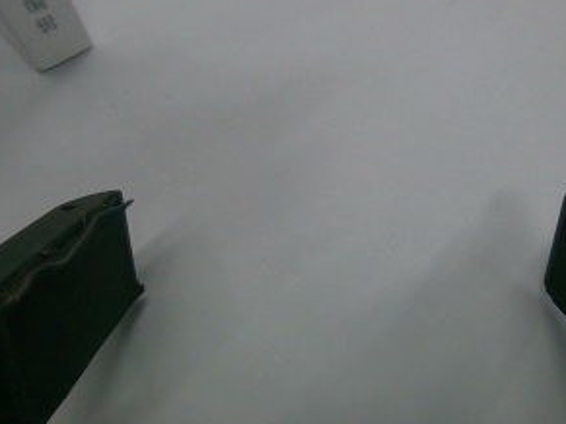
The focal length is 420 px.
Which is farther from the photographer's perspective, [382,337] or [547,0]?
[547,0]

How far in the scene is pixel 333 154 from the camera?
113mm

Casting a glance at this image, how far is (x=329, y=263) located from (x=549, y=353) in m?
0.05

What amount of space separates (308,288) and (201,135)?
0.05 metres

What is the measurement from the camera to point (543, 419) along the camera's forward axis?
85mm

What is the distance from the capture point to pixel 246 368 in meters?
0.09

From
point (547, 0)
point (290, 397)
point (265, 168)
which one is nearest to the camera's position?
point (290, 397)

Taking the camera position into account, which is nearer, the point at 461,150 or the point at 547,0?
the point at 461,150

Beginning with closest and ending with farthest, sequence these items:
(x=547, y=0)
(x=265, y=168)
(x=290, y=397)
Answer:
1. (x=290, y=397)
2. (x=265, y=168)
3. (x=547, y=0)

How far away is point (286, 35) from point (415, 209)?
67mm

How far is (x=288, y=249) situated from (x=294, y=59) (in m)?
0.06

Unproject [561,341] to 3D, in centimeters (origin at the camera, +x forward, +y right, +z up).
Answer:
(9.1, 6.3, -3.0)

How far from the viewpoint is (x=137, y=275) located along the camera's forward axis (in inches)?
4.03

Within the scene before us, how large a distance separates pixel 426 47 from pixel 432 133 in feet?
0.10

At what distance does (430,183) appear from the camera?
0.11 meters

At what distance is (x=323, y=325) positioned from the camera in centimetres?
9.5

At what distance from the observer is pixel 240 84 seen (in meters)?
0.12

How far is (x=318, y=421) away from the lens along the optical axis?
8.7cm

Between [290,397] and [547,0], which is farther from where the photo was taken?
[547,0]

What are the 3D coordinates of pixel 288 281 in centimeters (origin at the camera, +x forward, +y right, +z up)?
(10.0, 0.2, -1.6)

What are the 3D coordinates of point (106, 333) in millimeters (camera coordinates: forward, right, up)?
(77, -31, -22)

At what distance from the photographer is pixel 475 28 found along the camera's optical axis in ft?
0.43

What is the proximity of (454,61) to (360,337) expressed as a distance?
0.287 ft
